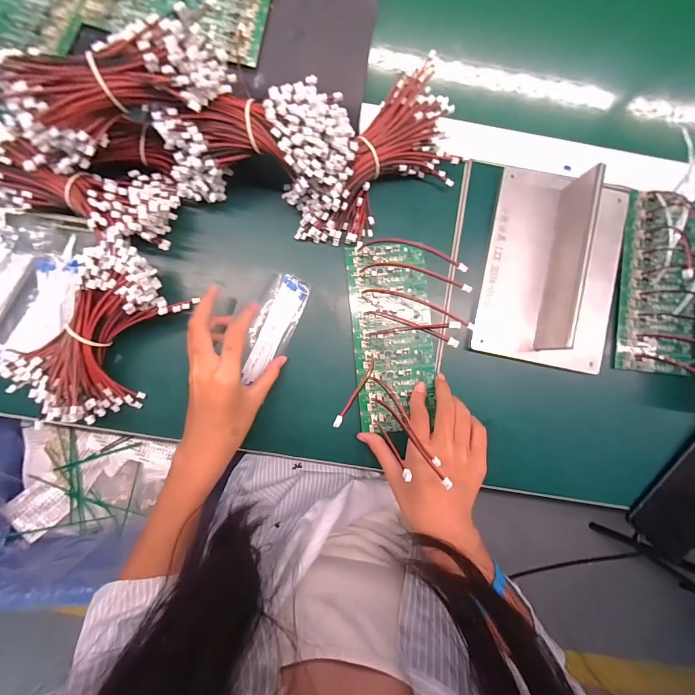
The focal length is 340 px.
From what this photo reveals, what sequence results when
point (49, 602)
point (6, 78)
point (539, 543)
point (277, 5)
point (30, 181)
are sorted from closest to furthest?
1. point (6, 78)
2. point (30, 181)
3. point (277, 5)
4. point (49, 602)
5. point (539, 543)

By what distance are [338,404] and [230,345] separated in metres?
0.129

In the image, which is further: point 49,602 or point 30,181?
point 49,602

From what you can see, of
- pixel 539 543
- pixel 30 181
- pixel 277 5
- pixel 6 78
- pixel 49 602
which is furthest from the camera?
pixel 539 543

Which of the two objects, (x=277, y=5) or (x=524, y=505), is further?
(x=524, y=505)

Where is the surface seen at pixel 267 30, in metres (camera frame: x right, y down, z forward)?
(-0.084, -0.331, 0.357)

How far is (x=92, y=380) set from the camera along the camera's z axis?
0.322m

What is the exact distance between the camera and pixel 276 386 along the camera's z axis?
0.360 meters

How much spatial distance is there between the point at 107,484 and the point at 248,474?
14.37 inches

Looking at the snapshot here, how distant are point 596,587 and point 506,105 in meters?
1.744

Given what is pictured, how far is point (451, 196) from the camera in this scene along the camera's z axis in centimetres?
37.9

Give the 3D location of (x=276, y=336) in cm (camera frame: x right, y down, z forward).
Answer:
(-7.6, -1.1, 36.3)

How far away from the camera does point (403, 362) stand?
14.34 inches

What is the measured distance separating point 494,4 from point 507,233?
1.196m

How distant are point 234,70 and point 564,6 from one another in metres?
1.149

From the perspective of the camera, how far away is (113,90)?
26.5cm

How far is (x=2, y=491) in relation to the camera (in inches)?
23.14

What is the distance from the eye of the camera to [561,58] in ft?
3.292

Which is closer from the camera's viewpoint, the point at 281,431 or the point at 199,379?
the point at 199,379

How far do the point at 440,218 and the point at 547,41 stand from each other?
1.107m

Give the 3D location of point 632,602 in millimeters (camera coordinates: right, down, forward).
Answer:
(1032, 926, 1241)

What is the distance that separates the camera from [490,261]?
366 millimetres

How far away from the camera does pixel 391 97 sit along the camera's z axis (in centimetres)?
33.6
